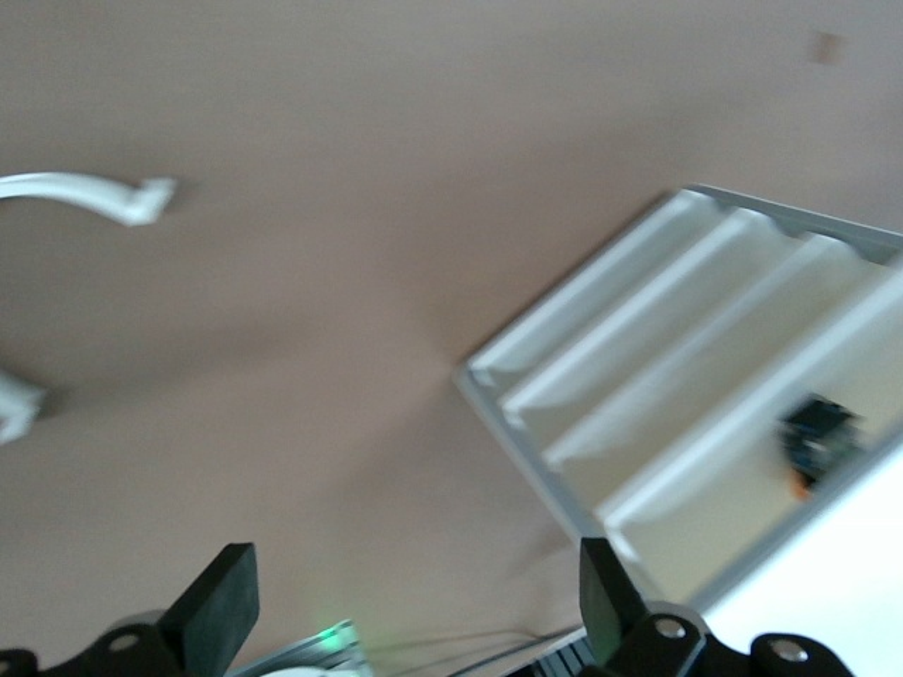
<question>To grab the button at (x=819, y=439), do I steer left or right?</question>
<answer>right</answer>
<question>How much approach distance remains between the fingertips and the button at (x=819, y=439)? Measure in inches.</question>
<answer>5.7 inches</answer>
